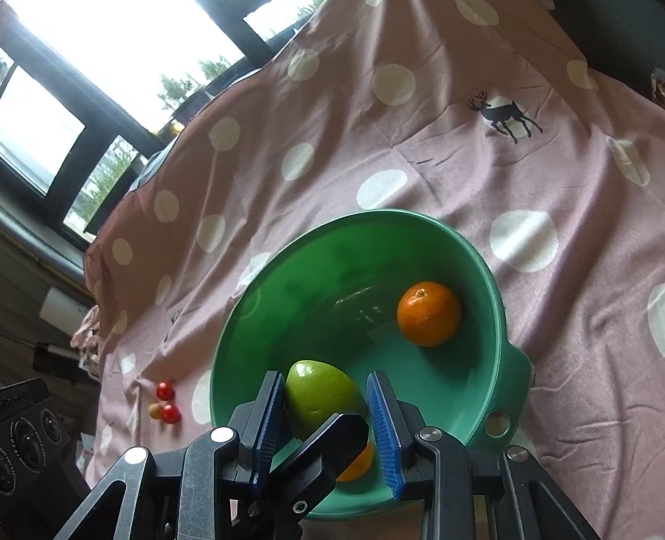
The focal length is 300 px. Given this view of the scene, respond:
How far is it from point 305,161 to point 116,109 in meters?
1.008

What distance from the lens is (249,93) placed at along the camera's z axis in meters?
0.486

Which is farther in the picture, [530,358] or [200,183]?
[200,183]

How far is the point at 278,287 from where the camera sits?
254 millimetres

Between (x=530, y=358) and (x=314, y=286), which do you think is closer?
(x=530, y=358)

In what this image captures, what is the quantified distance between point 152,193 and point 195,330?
374 mm

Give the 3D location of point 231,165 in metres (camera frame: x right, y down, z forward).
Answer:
(-0.183, -0.195, 0.504)

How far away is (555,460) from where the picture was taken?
110 millimetres

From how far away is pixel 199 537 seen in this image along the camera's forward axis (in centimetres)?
3.6

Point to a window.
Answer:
(111,44)

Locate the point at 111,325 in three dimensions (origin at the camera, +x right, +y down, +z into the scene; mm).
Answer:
(-587, 131, 621)

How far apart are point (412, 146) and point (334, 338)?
0.271 meters

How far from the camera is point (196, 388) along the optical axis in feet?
1.110

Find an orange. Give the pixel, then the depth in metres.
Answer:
(429, 314), 0.184 metres

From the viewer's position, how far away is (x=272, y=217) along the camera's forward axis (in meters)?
0.443

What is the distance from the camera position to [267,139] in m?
0.485

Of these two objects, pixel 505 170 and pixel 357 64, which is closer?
pixel 505 170

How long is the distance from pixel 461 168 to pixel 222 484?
343 millimetres

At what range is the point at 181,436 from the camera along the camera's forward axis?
1.007 feet

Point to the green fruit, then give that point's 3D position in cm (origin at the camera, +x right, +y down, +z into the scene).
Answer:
(322, 396), at (-0.4, 4.9, 10.7)
